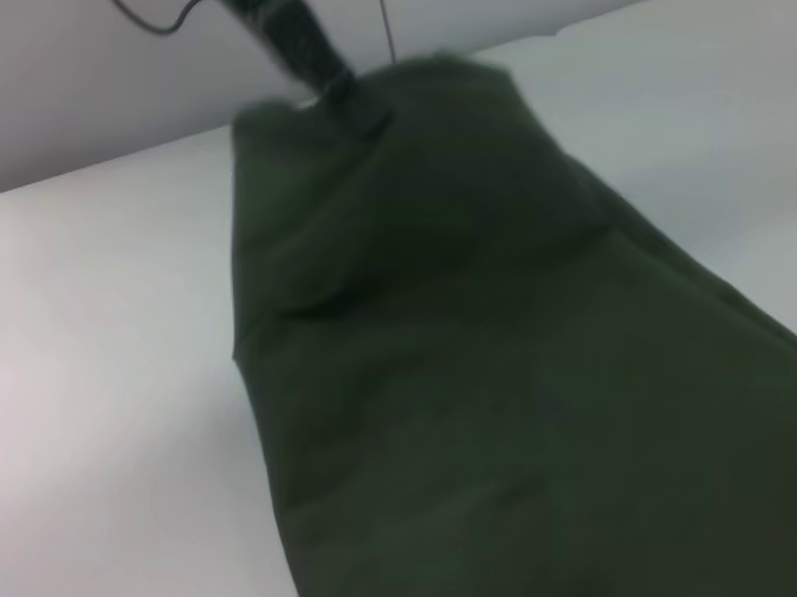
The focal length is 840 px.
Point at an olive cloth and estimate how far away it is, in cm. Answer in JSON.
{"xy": [514, 401], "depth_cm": 36.6}
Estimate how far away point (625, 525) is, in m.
0.30
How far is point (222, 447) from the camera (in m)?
0.39
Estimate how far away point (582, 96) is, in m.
0.68
